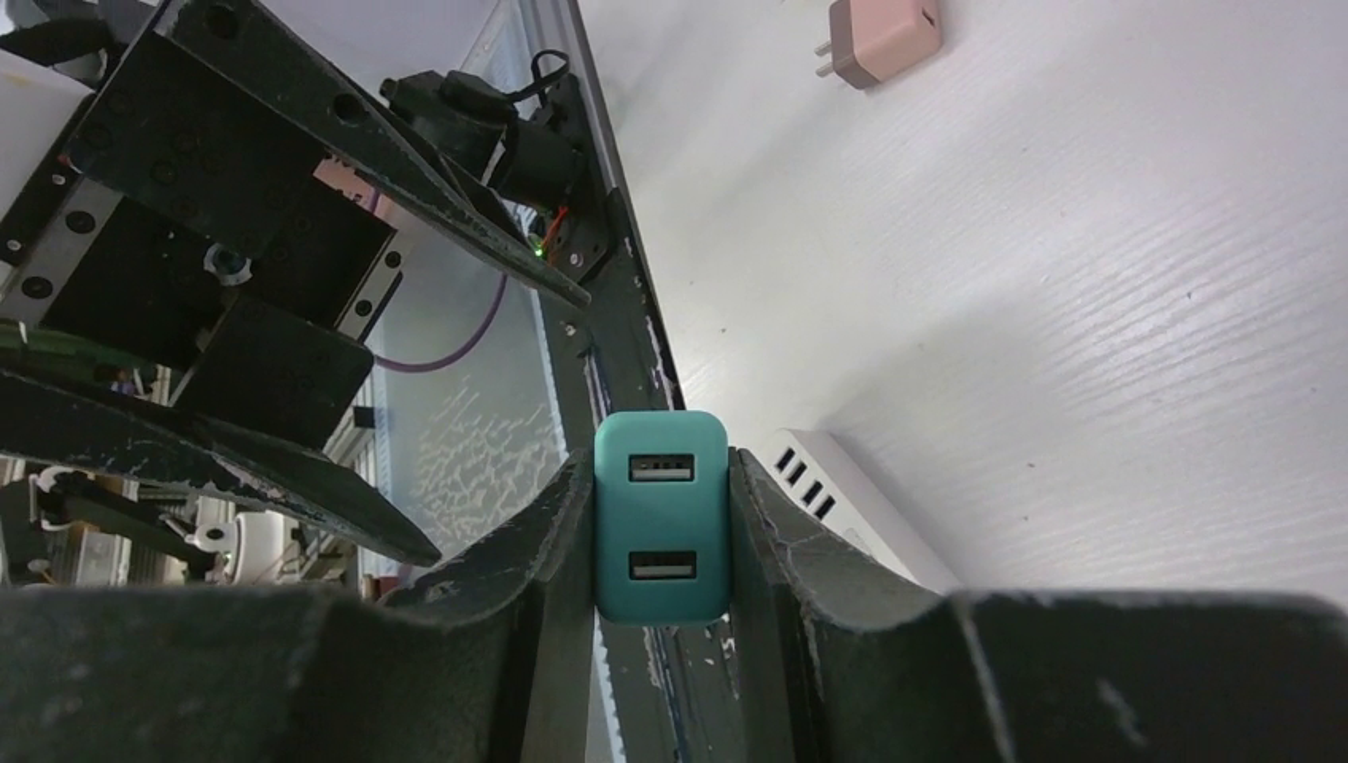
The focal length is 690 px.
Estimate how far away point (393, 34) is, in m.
0.741
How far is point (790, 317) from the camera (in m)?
0.368
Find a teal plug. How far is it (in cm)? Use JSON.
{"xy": [662, 449], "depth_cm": 12.9}
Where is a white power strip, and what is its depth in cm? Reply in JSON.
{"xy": [811, 468], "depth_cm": 30.9}
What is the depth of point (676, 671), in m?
0.398
